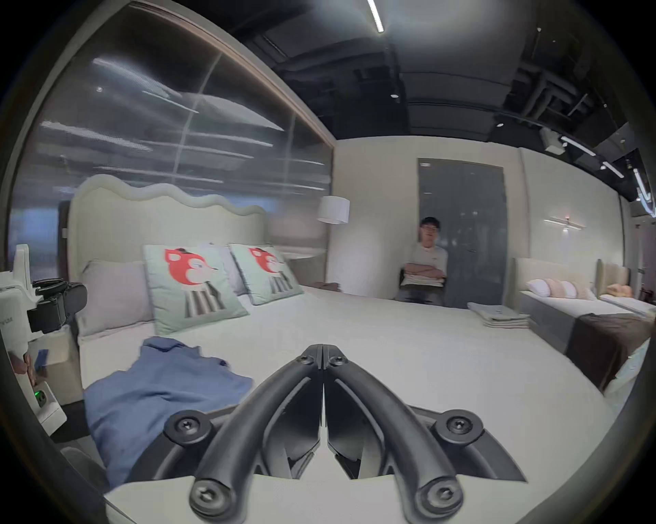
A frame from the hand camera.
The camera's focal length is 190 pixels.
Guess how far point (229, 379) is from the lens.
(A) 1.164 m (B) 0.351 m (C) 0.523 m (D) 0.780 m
B
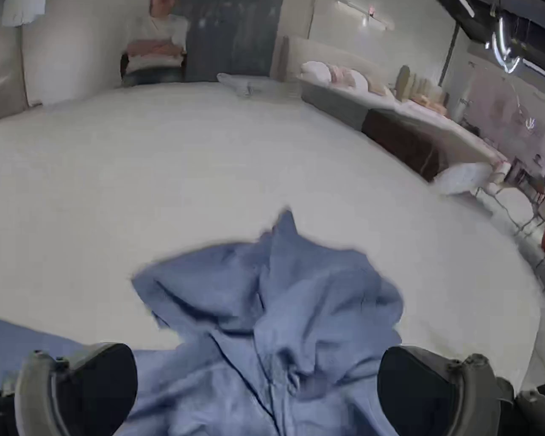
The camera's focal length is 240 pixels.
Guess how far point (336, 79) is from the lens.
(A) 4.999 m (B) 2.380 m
B
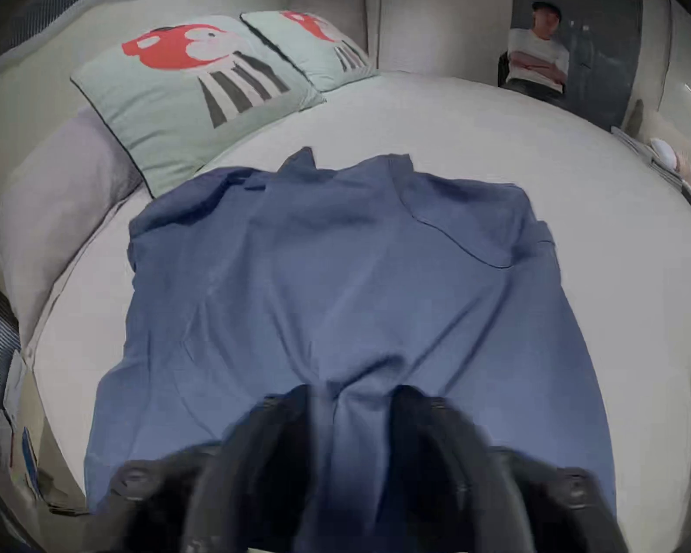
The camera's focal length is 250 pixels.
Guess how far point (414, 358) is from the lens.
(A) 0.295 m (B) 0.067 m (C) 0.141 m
C
